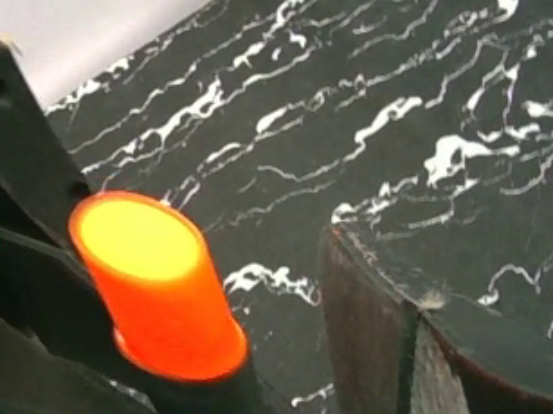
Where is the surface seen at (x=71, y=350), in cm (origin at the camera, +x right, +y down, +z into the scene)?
(-4.9, 3.4, 18.3)

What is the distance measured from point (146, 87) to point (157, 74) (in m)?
0.014

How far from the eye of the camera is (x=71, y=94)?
2.093 ft

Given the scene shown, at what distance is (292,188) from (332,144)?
4.2 cm

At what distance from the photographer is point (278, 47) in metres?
0.601

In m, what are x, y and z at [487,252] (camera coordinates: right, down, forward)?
(0.118, 0.025, 0.466)

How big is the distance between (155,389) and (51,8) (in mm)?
523

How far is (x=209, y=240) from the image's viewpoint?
0.522m

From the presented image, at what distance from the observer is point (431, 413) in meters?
0.089

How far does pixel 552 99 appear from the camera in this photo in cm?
51.0

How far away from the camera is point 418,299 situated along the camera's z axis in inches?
4.04

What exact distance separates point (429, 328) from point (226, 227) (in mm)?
434

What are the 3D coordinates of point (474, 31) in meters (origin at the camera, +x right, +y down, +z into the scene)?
(0.137, -0.123, 0.557)

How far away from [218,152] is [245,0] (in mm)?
155

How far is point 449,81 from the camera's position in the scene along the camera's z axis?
0.538 metres

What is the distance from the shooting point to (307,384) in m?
0.453

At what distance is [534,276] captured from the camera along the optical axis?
45.3cm
